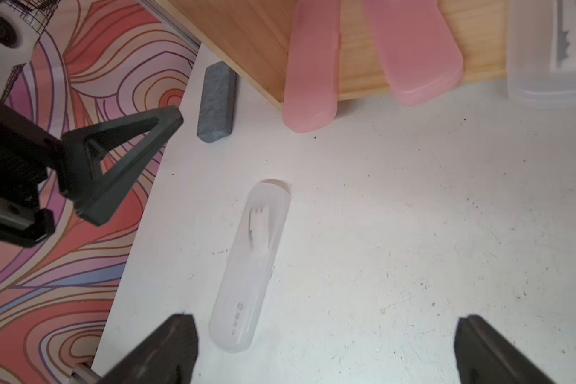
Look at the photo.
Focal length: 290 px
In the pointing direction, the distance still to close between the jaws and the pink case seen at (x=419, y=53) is 26.2 centimetres.
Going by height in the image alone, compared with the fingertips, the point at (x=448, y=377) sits lower.
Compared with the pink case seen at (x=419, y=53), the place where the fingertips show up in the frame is lower.
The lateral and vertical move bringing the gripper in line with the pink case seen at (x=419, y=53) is 9.2 centimetres to the right and 5.5 centimetres up.
